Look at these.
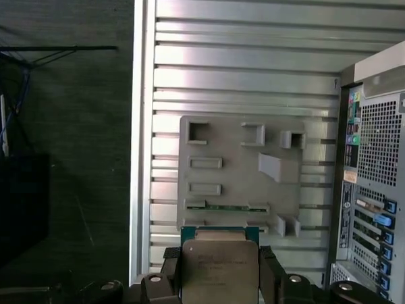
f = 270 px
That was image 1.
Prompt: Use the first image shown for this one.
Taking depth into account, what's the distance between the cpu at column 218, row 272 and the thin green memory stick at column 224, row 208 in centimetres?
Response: 32.6

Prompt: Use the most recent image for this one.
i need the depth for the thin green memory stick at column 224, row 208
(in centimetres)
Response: 47.3

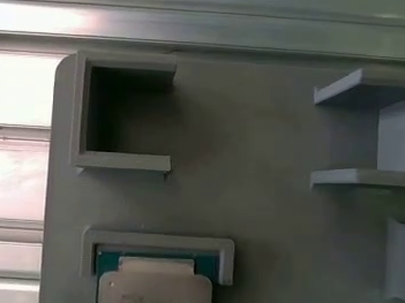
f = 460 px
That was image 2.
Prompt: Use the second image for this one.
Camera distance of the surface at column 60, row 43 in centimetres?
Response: 19.2

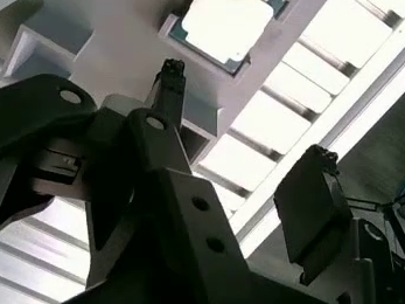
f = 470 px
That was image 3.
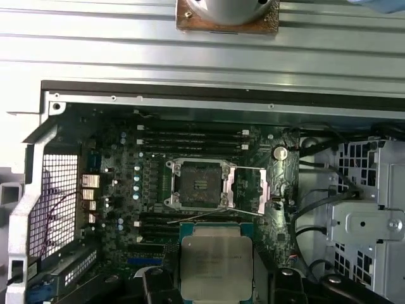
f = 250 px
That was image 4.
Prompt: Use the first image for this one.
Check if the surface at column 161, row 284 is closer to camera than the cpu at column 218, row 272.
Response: Yes

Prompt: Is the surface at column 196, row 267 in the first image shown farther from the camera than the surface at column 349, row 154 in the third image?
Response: No

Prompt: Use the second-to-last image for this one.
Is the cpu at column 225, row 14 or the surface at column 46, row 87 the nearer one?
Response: surface at column 46, row 87

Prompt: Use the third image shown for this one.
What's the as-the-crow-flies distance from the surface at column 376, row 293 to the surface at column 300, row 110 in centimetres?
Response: 24.2

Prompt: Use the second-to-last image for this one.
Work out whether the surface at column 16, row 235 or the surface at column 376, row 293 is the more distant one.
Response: surface at column 16, row 235

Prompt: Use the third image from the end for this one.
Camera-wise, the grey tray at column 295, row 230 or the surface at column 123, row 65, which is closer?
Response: surface at column 123, row 65

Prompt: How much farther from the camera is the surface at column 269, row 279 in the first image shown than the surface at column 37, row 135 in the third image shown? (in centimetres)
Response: 2.9

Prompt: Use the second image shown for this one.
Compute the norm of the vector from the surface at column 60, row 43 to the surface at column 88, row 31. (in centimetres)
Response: 1.3

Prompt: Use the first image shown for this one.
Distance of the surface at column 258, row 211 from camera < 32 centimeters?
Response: No

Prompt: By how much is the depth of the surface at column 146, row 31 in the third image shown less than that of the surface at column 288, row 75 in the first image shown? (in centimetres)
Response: 18.2

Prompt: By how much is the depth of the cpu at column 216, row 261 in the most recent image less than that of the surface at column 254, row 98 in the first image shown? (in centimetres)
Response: 32.4

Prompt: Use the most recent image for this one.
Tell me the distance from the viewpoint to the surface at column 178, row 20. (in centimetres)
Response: 38.2

